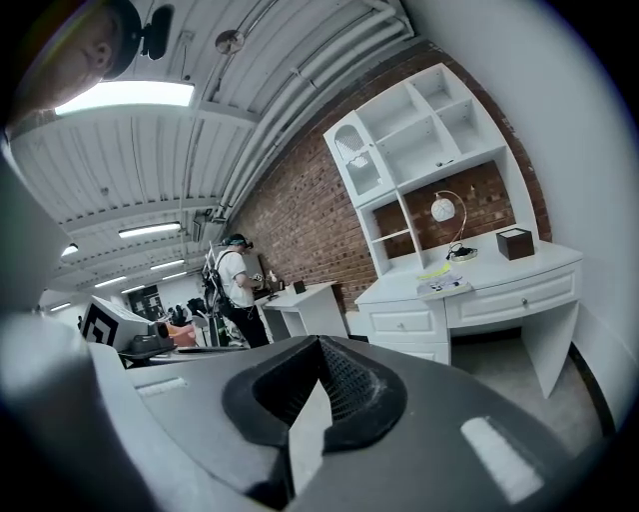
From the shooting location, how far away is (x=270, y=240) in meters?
2.309

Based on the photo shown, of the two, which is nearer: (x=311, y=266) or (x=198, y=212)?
(x=311, y=266)

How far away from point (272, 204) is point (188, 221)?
2.567 metres

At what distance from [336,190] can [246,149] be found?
1.249 m

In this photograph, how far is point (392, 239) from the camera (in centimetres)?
115.2

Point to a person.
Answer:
[235, 291]

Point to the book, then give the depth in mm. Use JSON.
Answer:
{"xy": [446, 281], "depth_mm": 479}

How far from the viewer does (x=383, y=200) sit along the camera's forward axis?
90.9cm

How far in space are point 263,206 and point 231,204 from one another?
0.820 meters

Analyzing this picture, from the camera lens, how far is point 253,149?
1.493m

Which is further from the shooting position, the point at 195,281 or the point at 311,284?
the point at 195,281

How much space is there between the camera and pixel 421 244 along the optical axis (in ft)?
3.317

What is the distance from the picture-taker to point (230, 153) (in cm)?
178.0

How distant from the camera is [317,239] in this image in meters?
1.679

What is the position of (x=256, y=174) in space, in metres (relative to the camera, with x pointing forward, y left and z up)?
(1.967, 0.935, 1.258)

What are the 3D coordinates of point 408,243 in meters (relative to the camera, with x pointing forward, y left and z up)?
(1.077, -0.701, 0.125)

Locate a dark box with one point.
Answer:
(516, 243)

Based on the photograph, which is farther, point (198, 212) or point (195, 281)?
point (195, 281)

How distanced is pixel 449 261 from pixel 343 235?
0.926 m

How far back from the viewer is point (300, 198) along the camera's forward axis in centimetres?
170.8
